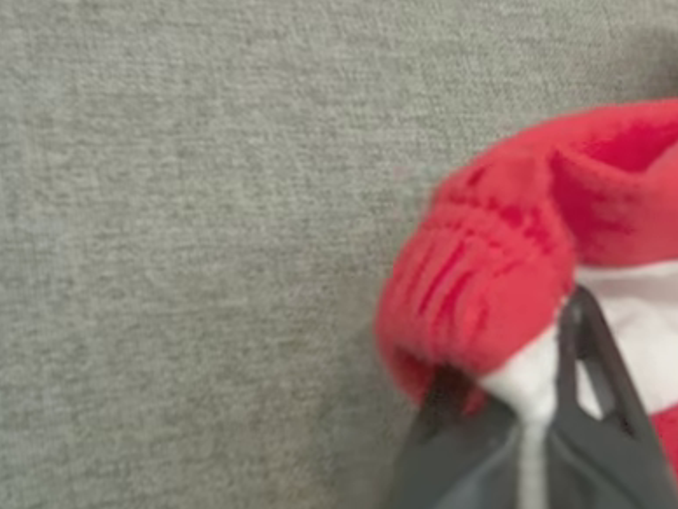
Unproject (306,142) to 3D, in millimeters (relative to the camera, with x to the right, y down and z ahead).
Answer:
(-5, -19, 146)

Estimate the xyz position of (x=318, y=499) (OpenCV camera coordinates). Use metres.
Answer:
(-0.003, 0.036, 0.128)

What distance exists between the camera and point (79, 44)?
0.14 m

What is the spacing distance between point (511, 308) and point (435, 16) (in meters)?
0.09

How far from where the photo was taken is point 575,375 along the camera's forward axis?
8.4cm

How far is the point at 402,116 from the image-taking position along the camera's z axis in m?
0.15

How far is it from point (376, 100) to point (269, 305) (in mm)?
43

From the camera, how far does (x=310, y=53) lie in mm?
153

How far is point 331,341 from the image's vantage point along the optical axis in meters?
0.14

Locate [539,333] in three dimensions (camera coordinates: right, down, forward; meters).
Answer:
(0.021, 0.008, 0.087)

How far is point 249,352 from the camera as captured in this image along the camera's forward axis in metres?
0.13

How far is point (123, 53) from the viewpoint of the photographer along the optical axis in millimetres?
141

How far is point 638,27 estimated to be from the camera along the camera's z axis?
0.18 m

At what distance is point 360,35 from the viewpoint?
6.21 inches
